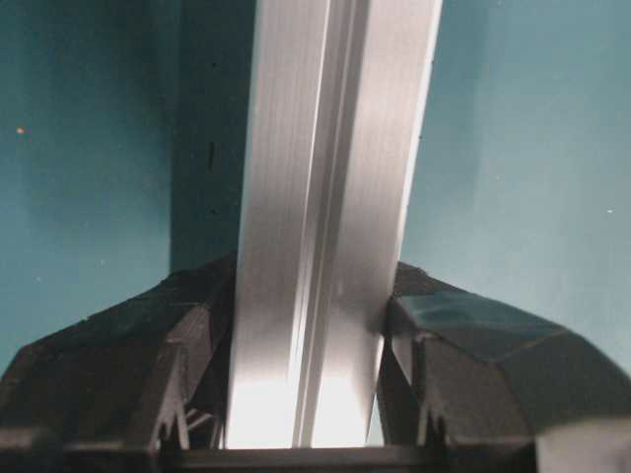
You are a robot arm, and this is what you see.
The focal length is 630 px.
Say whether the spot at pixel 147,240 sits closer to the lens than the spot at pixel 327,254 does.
no
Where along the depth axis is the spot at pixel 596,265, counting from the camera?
18.3 centimetres
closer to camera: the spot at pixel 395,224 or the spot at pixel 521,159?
the spot at pixel 395,224
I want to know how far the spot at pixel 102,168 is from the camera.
17.2 centimetres
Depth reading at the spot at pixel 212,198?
17.5 centimetres
